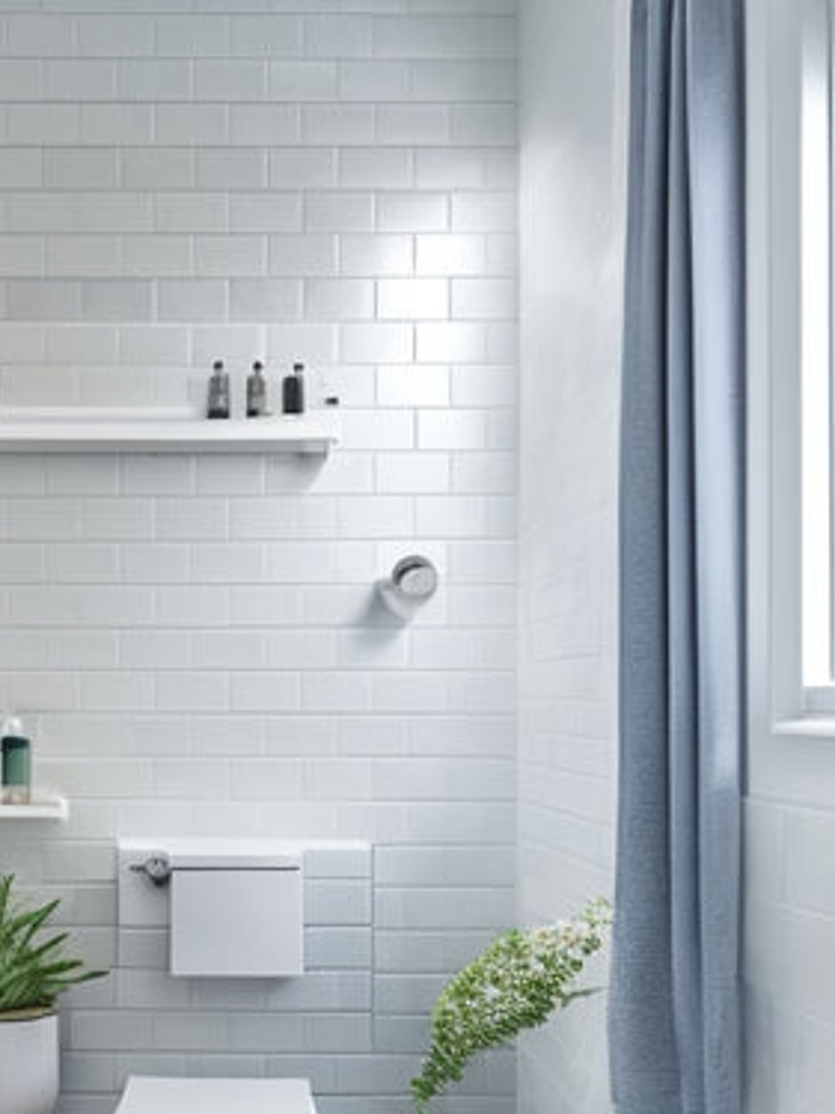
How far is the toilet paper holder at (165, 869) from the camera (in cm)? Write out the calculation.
Opposite edges: (146, 880), (296, 862)
Real size ≈ 32.7 cm
Size in the image = √((296 - 146)² + (880 - 862)²) = 151 px
Focal length ≈ 1670 px
Distance from the camera = focal length × real size / size in the image = 1670 × 32.7 / 151 = 361.6 cm
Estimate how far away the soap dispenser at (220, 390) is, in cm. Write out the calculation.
Opposite edges: (220, 359), (217, 420)
Real size ≈ 13.4 cm
Size in the image = √((220 - 217)² + (420 - 359)²) = 61 px
Distance from the camera = focal length × real size / size in the image = 1670 × 13.4 / 61 = 366.9 cm
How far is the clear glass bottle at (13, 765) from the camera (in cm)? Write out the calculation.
Opposite edges: (14, 716), (17, 804)
Real size ≈ 19.0 cm
Size in the image = √((17 - 14)² + (804 - 716)²) = 88 px
Distance from the camera = focal length × real size / size in the image = 1670 × 19.0 / 88 = 360.6 cm
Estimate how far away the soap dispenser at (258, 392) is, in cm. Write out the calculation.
Opposite edges: (257, 360), (257, 418)
Real size ≈ 12.7 cm
Size in the image = 418 - 360 = 58 px
Distance from the camera = focal length × real size / size in the image = 1670 × 12.7 / 58 = 365.7 cm
